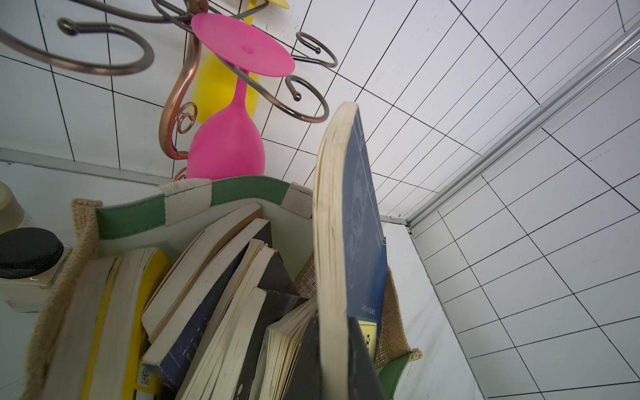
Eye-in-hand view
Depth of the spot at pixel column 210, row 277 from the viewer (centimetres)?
Close to 18.6 centimetres.
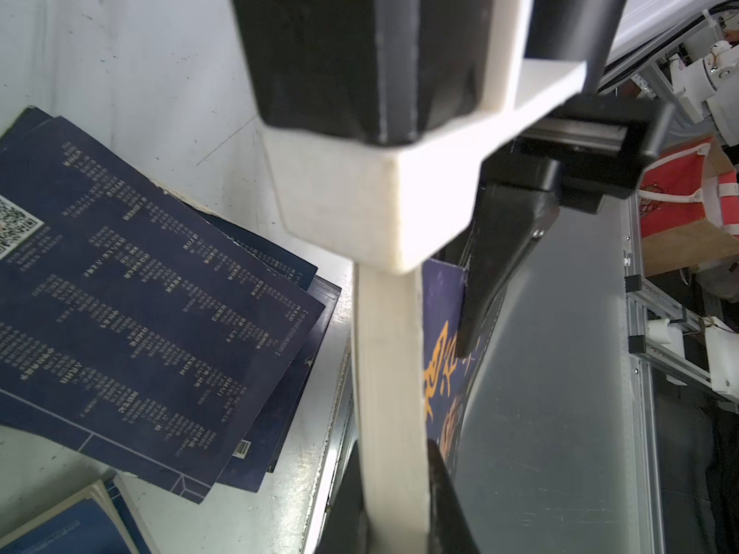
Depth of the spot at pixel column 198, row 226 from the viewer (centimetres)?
Close to 20.9 centimetres.
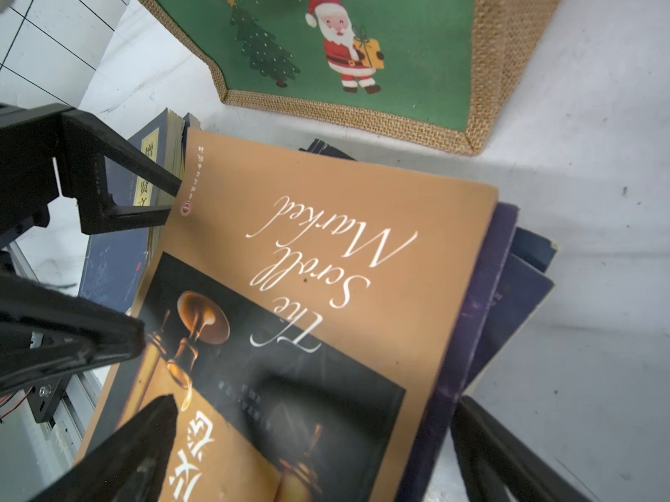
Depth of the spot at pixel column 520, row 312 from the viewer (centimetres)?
Close to 9.9 centimetres.
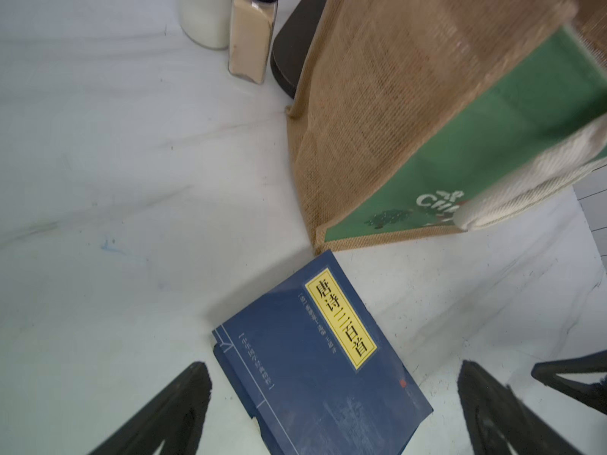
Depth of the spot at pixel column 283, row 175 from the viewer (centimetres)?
Close to 30.5 centimetres.
